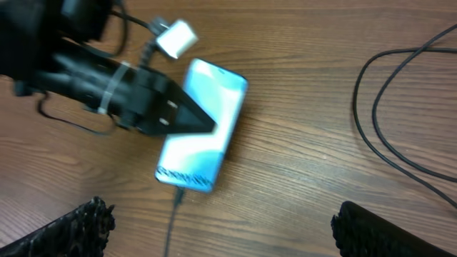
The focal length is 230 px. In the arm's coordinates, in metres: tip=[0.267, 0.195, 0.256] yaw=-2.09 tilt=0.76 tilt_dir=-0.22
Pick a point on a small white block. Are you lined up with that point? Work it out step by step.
Small white block: at (176, 38)
Going straight down, the gripper lands at: (275, 201)
Gap right in the image: about -0.085 m
Gap up in the image: about 0.173 m
Image right, in the arm's axes = (cos(yaw), sin(yaw)) = (cos(-2.09), sin(-2.09)) = (-0.496, -0.868)
Image up, in the arm's axes = (-sin(yaw), cos(yaw)) = (0.868, -0.496)
Move = gap right * image right + gap up * image up = -0.085 * (-0.496, -0.868) + 0.173 * (0.868, -0.496) = (0.192, -0.012) m
New position = tip + move = (0.267, 0.195) + (0.192, -0.012) = (0.459, 0.183) m
Length of the move = sqrt(0.192^2 + (-0.012)^2) = 0.192 m
Lined up (within 0.02 m)? 0.192 >= 0.02, so no
